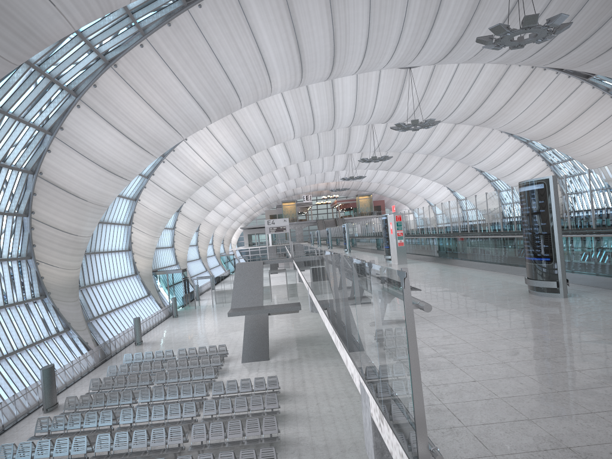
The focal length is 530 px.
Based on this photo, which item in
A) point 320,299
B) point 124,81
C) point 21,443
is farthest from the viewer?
point 124,81

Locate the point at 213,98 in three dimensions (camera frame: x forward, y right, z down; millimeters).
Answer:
(29920, -5246, -7406)

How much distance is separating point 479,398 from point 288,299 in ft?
165

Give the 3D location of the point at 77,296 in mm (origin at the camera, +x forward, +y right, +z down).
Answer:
(32191, -13849, 4084)

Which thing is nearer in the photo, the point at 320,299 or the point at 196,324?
the point at 320,299

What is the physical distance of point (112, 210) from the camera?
41.0 meters

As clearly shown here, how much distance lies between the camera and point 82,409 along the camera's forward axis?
20893mm

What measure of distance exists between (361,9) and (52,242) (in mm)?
20804

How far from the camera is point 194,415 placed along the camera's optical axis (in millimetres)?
18240

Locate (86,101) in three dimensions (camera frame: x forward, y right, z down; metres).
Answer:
(25.87, -10.72, -6.23)

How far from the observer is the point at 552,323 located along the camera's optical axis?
6295mm

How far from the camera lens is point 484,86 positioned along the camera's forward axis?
45.7 meters

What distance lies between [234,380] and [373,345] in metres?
18.1

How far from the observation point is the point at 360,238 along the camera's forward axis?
35.5 metres

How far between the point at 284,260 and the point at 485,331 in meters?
27.0

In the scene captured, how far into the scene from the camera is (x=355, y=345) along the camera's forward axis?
4.92m

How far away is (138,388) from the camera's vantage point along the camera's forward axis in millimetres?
22806

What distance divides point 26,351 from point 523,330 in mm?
25079

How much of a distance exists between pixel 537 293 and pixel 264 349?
855 inches

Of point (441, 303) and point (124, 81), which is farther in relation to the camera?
point (124, 81)

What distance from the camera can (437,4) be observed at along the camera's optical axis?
27.8 m

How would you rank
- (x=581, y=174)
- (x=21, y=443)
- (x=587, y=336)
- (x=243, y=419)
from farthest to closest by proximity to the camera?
(x=243, y=419)
(x=21, y=443)
(x=581, y=174)
(x=587, y=336)

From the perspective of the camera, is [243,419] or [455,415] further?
[243,419]
